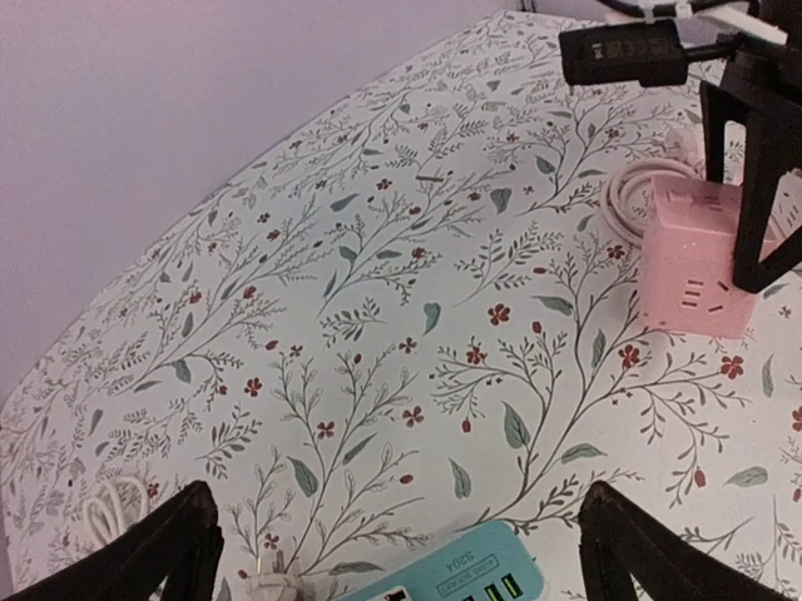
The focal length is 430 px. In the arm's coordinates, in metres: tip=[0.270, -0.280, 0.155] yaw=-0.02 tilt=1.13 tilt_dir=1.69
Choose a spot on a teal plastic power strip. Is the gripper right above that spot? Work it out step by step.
Teal plastic power strip: pixel (485, 566)
Spot straight below the gripper: (469, 549)
Error right in the picture ~ 0.008 m
Error up in the picture ~ -0.010 m
Picture right, in the arm's axes = (cos(yaw), sin(yaw)) = (cos(-0.02), sin(-0.02)) = (1.000, -0.020)
Picture up, in the arm's axes = (-sin(yaw), cos(yaw)) = (0.020, 1.000)
Move = error right * picture right + error up * picture up = 0.008 * (1.000, -0.020) + (-0.010) * (0.020, 1.000) = (0.008, -0.010) m
New position = tip + move = (0.270, -0.280) + (0.008, -0.010) = (0.278, -0.290) m
Length of the move = sqrt(0.008**2 + (-0.010)**2) = 0.013 m
Lined up (within 0.02 m)? 0.013 < 0.02, so yes
